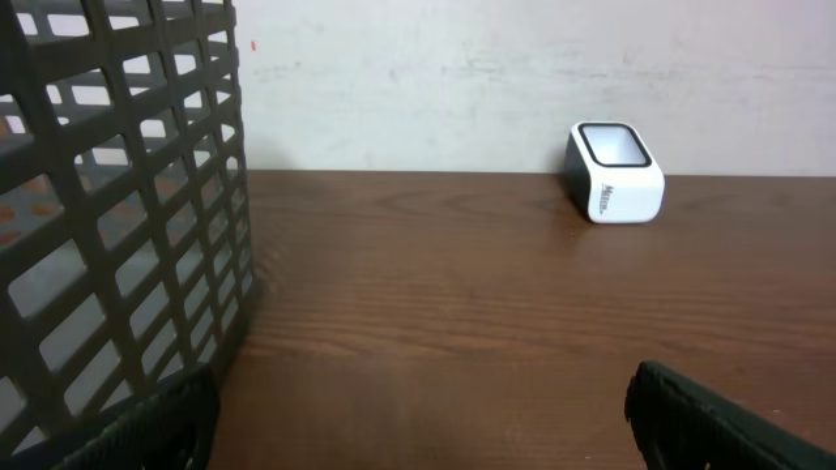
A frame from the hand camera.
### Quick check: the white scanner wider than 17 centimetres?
no

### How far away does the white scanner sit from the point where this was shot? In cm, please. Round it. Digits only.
46

